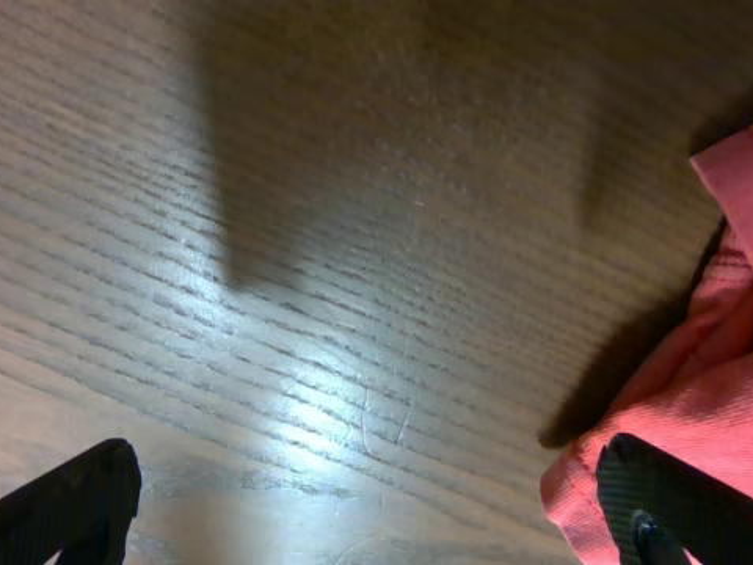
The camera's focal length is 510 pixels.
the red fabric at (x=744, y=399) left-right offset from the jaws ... 8.7 centimeters to the right
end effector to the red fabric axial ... 2.2 centimeters
